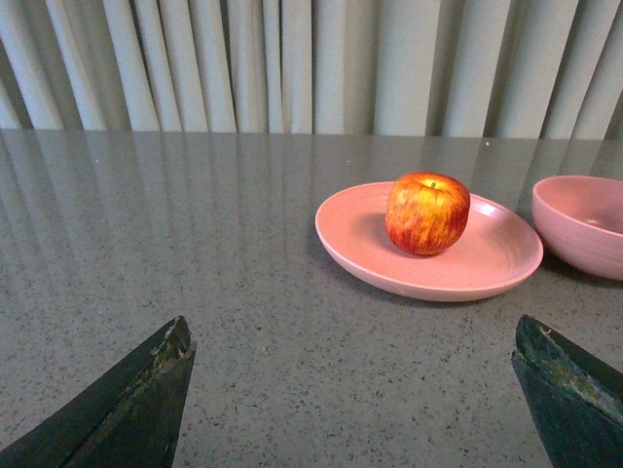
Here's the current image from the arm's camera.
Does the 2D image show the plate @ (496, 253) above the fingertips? yes
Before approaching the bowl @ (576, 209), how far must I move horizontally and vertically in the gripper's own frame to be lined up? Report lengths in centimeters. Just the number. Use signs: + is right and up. [26, -10]
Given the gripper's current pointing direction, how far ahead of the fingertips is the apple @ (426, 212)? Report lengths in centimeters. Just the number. 20
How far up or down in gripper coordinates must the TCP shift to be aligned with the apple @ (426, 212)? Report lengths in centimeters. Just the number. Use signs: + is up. -6
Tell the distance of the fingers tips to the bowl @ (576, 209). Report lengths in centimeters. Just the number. 39
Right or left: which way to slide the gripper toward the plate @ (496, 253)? right
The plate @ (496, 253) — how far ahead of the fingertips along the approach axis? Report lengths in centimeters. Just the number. 22
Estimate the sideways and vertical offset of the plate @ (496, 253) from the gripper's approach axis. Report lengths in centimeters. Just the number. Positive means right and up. [16, -11]
